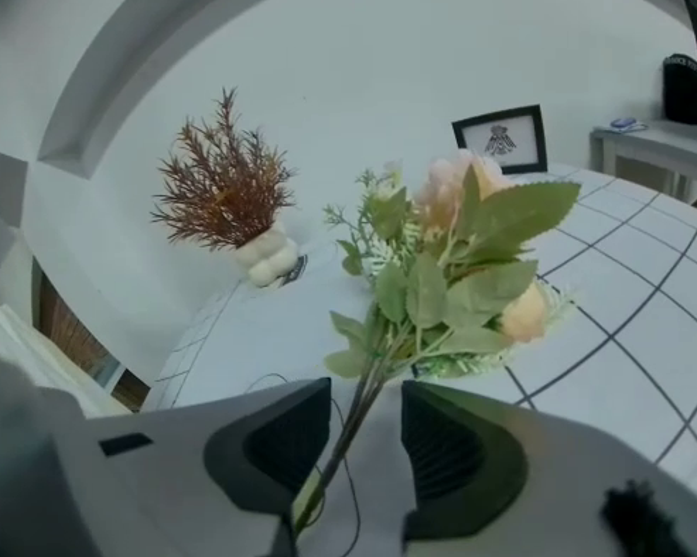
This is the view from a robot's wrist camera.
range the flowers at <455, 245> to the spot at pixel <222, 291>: 0.524 m
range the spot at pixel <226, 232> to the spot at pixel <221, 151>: 0.119 m
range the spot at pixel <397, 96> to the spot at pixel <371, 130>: 0.100 m
